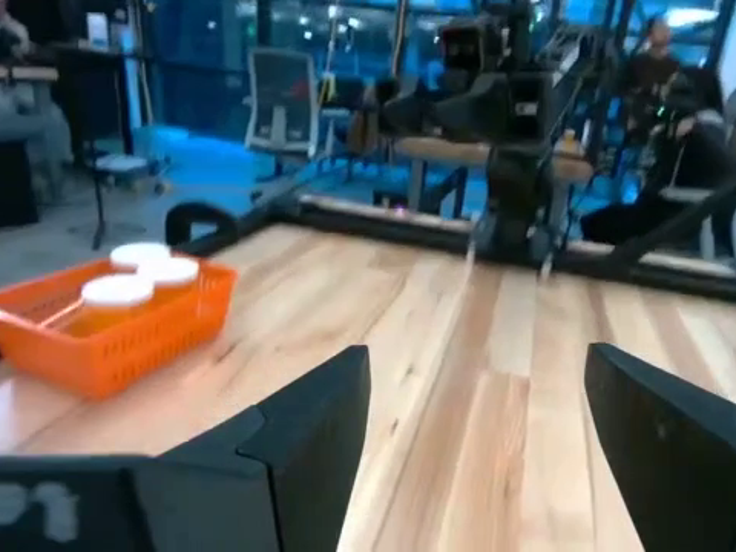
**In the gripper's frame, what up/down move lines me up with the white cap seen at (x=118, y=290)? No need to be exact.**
7 cm down

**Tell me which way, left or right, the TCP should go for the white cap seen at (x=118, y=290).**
left

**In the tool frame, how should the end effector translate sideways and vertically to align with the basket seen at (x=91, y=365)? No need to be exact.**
24 cm to the left and 11 cm down

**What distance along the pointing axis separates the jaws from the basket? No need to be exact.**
19 cm

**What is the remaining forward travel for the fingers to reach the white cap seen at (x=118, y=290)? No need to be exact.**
23 cm

